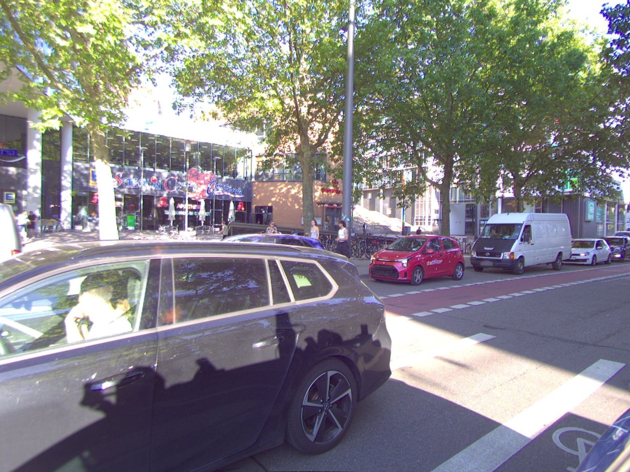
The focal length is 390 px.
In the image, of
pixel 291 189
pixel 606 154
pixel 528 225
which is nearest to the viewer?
pixel 528 225

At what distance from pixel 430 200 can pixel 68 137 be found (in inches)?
2255

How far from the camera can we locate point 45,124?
35.2 feet

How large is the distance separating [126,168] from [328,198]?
2153cm

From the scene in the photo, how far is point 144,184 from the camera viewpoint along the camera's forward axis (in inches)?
1528

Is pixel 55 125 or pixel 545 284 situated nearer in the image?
pixel 55 125

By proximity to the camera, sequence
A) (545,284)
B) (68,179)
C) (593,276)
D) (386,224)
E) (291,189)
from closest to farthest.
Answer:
(545,284) → (593,276) → (68,179) → (291,189) → (386,224)

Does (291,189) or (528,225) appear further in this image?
(291,189)

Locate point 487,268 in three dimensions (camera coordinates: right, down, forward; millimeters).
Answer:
(7476, 1376, 17074)

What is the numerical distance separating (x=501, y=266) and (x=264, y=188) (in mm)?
33582

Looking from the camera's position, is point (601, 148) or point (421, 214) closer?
point (601, 148)

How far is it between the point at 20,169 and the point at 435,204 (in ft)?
202

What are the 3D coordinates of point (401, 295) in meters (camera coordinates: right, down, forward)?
(2.05, 1.37, 9.33)

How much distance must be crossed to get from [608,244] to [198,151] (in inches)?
1437

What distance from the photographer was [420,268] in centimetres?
1168

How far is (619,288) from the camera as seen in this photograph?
440 inches

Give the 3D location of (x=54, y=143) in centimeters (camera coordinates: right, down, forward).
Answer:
(-2298, -789, 3415)

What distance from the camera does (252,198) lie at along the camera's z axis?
1829 inches

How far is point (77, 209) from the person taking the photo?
35.5 m

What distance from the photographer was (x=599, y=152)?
85.5 feet

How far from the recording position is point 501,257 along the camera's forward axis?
608 inches

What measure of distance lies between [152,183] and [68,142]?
26.2 ft

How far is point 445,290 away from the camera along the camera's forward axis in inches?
403
